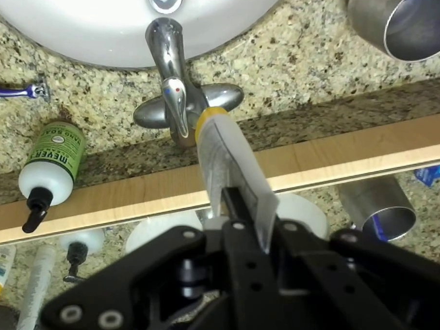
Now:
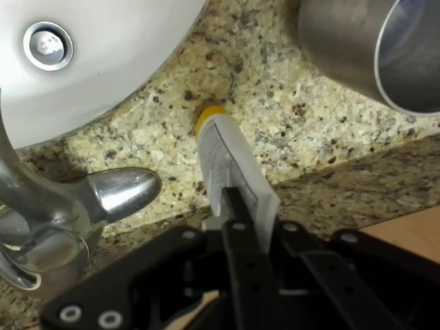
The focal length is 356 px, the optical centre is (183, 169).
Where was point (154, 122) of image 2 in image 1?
[248, 55]
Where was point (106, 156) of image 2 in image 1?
[214, 75]
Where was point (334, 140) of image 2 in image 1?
[357, 78]
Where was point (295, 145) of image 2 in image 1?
[332, 79]
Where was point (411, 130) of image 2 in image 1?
[407, 76]
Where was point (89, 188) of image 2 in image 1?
[203, 93]
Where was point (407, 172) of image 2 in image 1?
[399, 101]
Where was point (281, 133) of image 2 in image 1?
[324, 70]
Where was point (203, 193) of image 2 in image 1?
[268, 105]
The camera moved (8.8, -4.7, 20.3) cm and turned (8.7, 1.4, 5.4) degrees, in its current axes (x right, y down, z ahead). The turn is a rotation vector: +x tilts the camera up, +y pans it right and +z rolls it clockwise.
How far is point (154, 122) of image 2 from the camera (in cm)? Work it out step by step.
Same point in image 1: (248, 55)
Lens distortion: small
Corrected for the turn = (248, 55) rotated by (-8.7, -1.4, -5.4) degrees = (229, 108)
Shift in x = 229 - 154 = 75 px
Pixels from centre = 229 - 183 = 46 px
Depth = (focal length * move right - pixels from centre * move ahead) / shift = (356 * 8.8 - 46 * 20.3) / 75 = (3132.8 - 933.8) / 75 = 2199 / 75 = 29.3 cm
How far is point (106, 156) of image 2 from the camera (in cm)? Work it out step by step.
Same point in image 1: (214, 75)
Lens distortion: small
Corrected for the turn = (214, 75) rotated by (-8.7, -1.4, -5.4) degrees = (198, 129)
Shift in x = 198 - 106 = 92 px
Pixels from centre = 198 - 183 = 15 px
Depth = (focal length * move right - pixels from centre * move ahead) / shift = (356 * 8.8 - 15 * 20.3) / 92 = (3132.8 - 304.5) / 92 = 2828.3 / 92 = 30.7 cm
